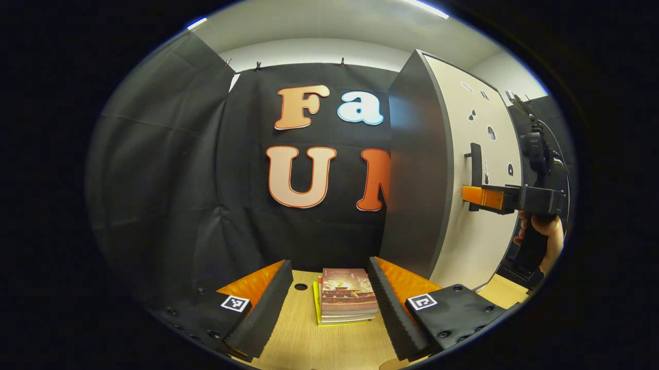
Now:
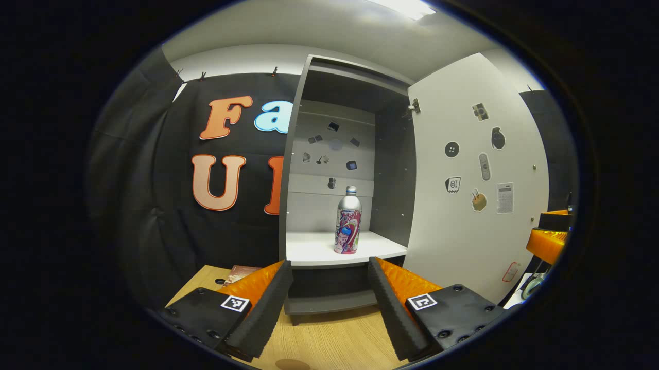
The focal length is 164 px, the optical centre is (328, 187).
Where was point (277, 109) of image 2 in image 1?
[359, 99]
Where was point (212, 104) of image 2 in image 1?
[282, 92]
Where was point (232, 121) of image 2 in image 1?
[312, 110]
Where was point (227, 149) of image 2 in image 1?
[311, 141]
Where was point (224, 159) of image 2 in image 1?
[310, 151]
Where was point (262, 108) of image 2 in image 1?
[343, 98]
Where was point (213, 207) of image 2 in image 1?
[296, 205]
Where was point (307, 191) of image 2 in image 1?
hidden
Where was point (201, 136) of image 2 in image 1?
[276, 126]
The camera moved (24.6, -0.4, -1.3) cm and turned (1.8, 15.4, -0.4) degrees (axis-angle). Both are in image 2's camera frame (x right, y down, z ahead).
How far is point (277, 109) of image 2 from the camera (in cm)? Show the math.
In image 1: (359, 99)
Lens distortion: too large to triangulate
Estimated depth ≈ 79.1 cm
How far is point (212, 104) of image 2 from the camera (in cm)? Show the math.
In image 1: (282, 92)
Lens distortion: too large to triangulate
Estimated depth ≈ 68.2 cm
